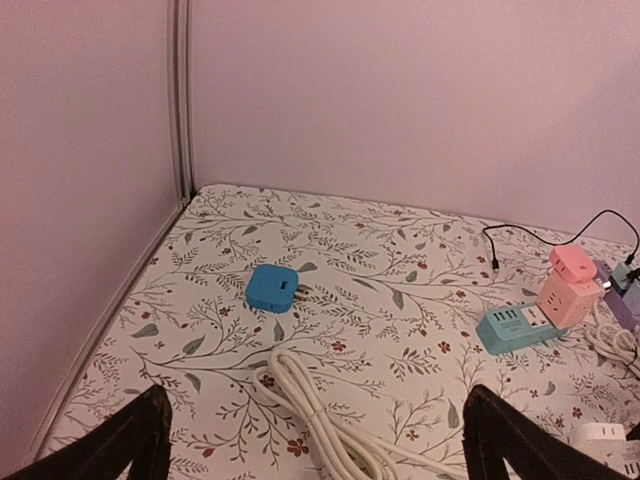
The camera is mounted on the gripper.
Along the direction of approach, how far does the pink cube at (565, 302) lie ahead of the tips? Round it.

9 inches.

What's the sideways correction so the jaws line up with the blue plug at (272, 287)? Round it.

2 inches to the left.

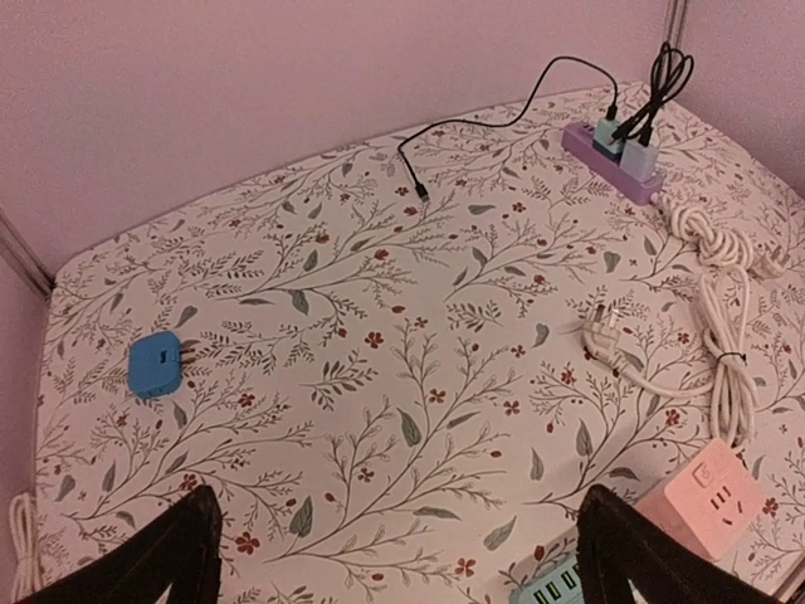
Along the direction of approach, how far does the pink plug lie ahead of the tips? Round it.

2 inches.

What's the sideways correction so the jaws line up with the pink plug? Round it.

7 inches to the right.

